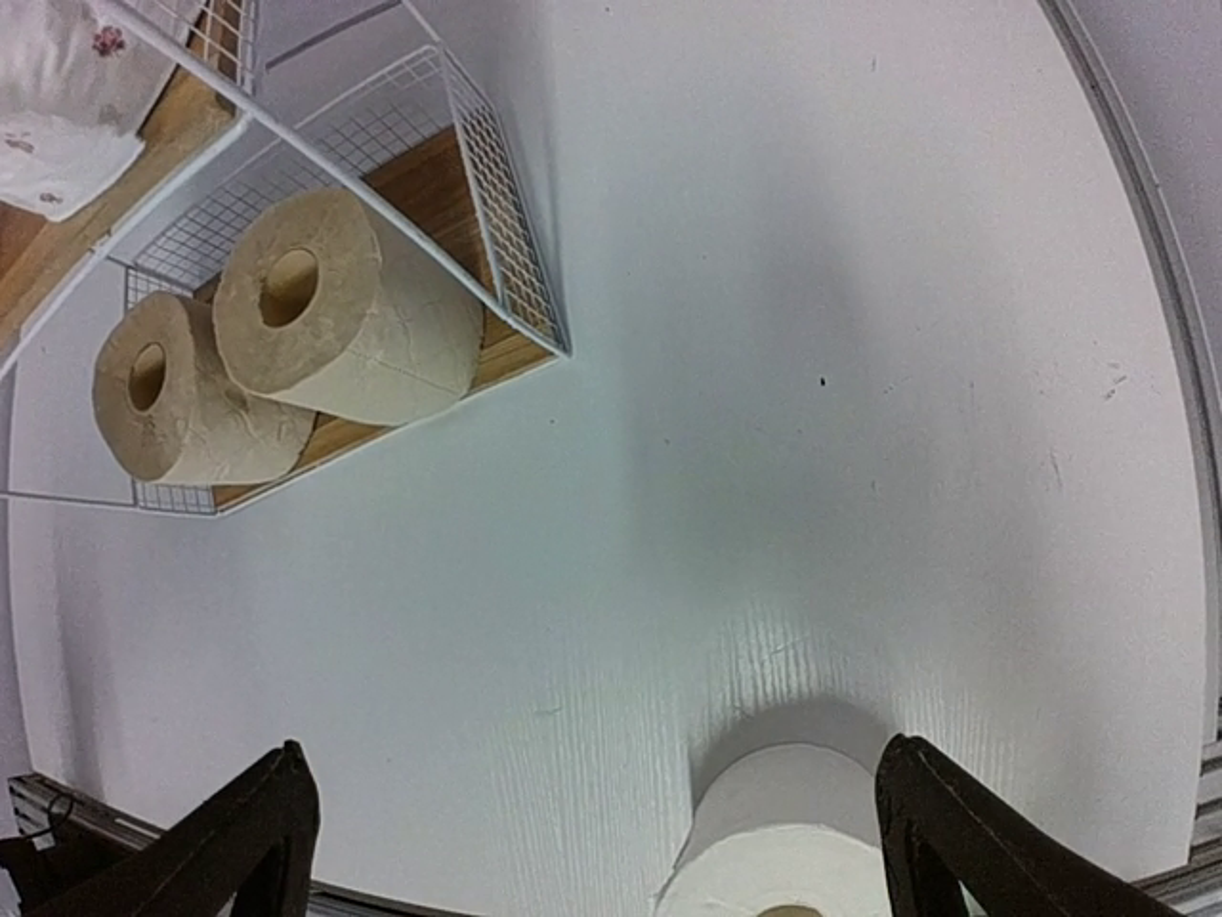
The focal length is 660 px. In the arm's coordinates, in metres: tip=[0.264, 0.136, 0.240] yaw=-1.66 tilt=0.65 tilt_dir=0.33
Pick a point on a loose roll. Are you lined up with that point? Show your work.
Loose roll: pixel (793, 851)
Spot straight below the gripper: (739, 616)
Error right in the picture ~ 0.031 m
Error up in the picture ~ -0.082 m
Picture right, in the arm's axes = (cos(yaw), sin(yaw)) = (cos(-1.66), sin(-1.66)) = (-0.089, -0.996)
Picture up, in the arm's axes = (-sin(yaw), cos(yaw)) = (0.996, -0.089)
Move = error right * picture right + error up * picture up = 0.031 * (-0.089, -0.996) + (-0.082) * (0.996, -0.089) = (-0.084, -0.024) m
New position = tip + move = (0.264, 0.136) + (-0.084, -0.024) = (0.180, 0.112) m
Distance to move = sqrt((-0.084)**2 + (-0.024)**2) = 0.087 m
Lined up (within 0.02 m)? 0.087 >= 0.02, so no
